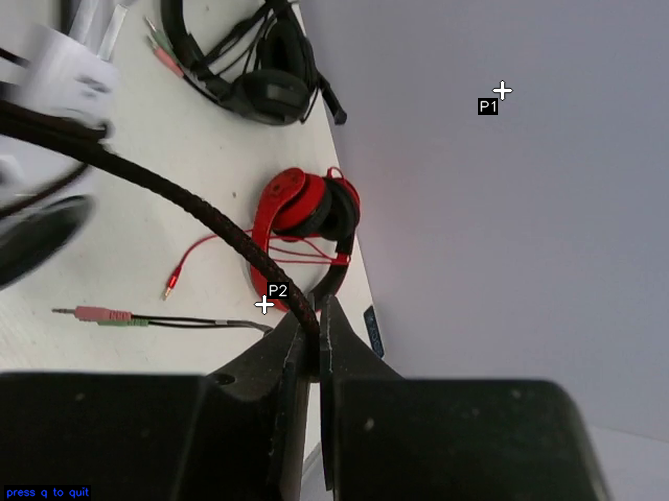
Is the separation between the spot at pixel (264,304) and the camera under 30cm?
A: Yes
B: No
B: No
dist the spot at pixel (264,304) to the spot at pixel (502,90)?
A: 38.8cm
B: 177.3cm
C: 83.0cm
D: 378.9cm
A: 38.8cm
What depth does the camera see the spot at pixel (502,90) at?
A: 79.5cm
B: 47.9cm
B: 47.9cm
